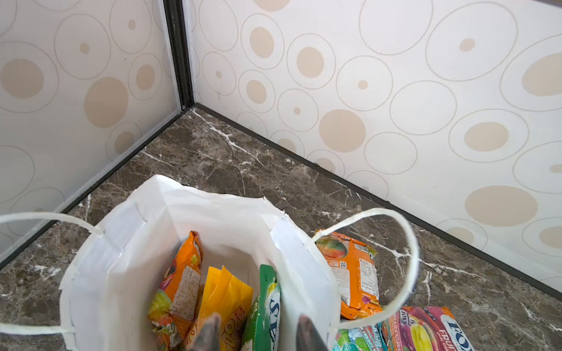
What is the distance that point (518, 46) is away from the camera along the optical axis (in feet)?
1.283

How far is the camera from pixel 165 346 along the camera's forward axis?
0.303 metres

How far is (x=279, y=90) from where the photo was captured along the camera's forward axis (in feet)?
2.000

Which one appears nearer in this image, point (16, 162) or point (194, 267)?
point (194, 267)

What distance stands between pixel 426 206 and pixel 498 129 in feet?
0.701

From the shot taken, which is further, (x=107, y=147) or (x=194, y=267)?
(x=107, y=147)

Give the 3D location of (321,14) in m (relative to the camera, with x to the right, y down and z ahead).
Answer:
(0.068, -0.265, 0.473)

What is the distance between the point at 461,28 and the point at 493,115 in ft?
0.482

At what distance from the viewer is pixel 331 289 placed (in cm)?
22.2

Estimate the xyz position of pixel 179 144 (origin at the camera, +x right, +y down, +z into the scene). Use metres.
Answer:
(-0.254, -0.071, 0.623)

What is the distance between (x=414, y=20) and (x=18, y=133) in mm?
662

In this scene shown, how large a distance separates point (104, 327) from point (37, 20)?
436 millimetres

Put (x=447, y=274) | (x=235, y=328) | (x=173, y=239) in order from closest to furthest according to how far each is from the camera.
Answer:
(x=235, y=328) < (x=173, y=239) < (x=447, y=274)

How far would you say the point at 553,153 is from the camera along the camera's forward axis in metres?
0.453

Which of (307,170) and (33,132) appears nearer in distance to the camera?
(33,132)

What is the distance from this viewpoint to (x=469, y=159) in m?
0.519

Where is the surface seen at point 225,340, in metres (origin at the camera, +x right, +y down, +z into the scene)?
(-0.067, 0.185, 0.296)

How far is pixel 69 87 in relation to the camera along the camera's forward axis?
1.456ft

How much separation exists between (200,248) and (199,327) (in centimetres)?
11.6

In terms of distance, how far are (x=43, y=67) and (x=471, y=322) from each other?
2.816 feet

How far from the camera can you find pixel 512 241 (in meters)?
0.582

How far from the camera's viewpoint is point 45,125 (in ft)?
1.411

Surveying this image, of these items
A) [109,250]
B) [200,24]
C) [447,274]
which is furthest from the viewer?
[200,24]
